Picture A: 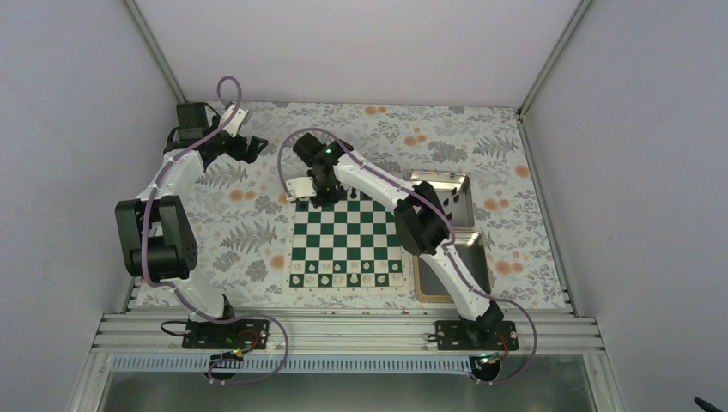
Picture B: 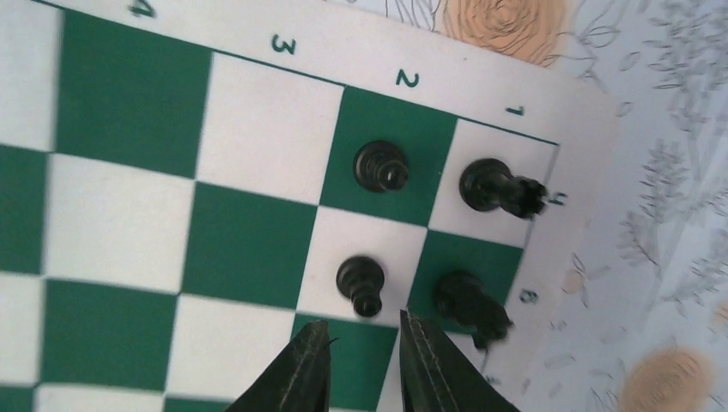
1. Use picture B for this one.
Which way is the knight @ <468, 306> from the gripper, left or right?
right
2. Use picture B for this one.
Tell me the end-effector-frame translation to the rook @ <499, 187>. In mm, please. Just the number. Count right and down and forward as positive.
(+36, -31, +29)
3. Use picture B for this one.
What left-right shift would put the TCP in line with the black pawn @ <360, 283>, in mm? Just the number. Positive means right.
-4
